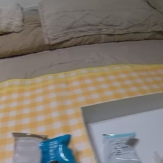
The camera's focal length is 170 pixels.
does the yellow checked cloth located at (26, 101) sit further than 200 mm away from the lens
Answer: Yep.
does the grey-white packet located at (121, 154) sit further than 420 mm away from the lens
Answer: Nope.
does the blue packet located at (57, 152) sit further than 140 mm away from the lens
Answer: Yep.
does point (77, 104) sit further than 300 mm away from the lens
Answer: Yep.
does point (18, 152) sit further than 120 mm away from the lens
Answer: Yep.
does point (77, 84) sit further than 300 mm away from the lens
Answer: Yep.
